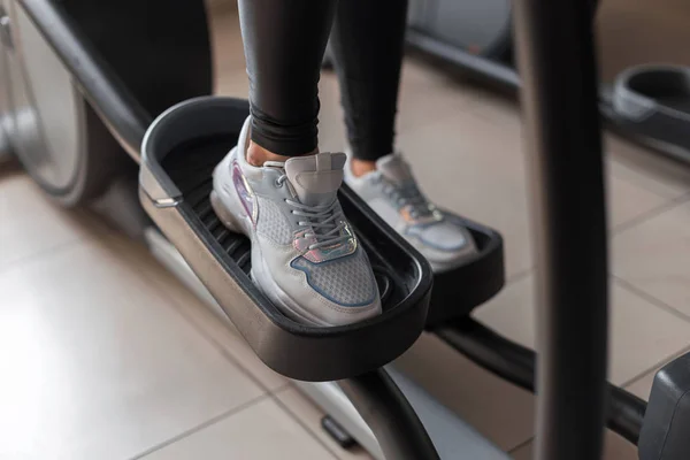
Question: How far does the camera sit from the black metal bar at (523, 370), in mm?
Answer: Approx. 1401 millimeters

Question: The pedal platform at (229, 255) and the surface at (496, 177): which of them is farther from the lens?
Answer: The surface at (496, 177)

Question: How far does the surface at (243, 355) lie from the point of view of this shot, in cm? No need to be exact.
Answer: Approx. 157 centimeters

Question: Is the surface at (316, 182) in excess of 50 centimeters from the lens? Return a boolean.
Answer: True

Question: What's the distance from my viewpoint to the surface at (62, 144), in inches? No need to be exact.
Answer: Approx. 69 inches

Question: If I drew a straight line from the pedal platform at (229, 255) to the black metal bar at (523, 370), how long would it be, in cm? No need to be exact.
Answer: Approx. 36 centimeters

